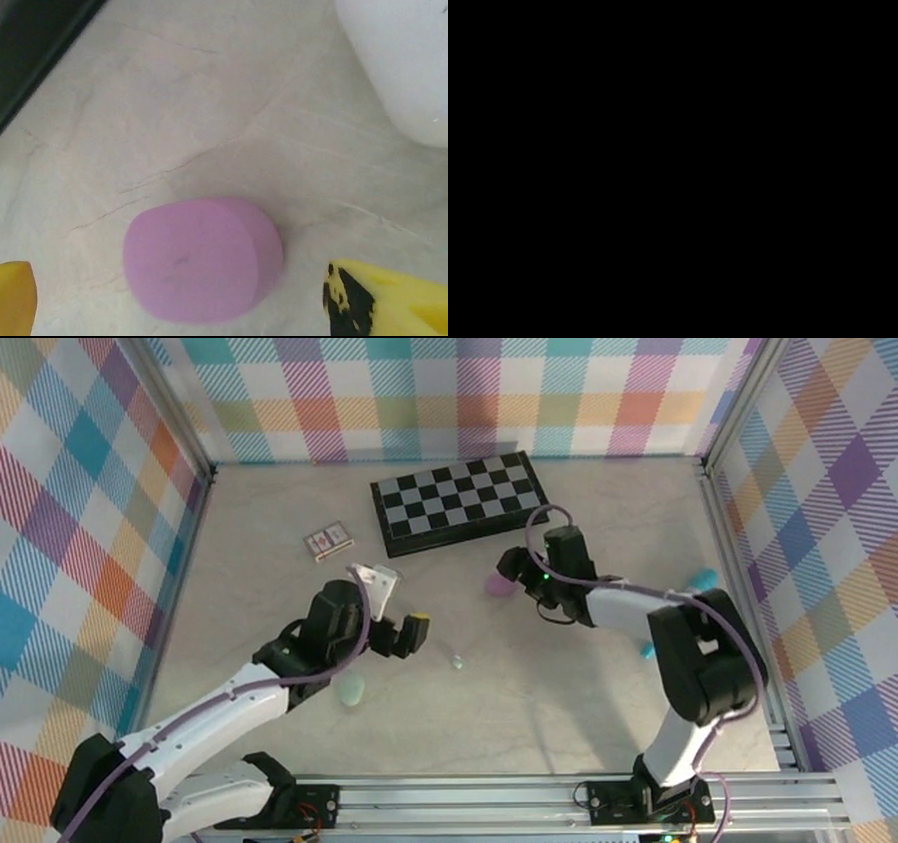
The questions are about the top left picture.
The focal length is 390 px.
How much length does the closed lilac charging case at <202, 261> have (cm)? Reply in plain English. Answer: Best guess, 5.9 cm.
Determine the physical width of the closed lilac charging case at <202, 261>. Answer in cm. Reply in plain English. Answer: My estimate is 4.0 cm.
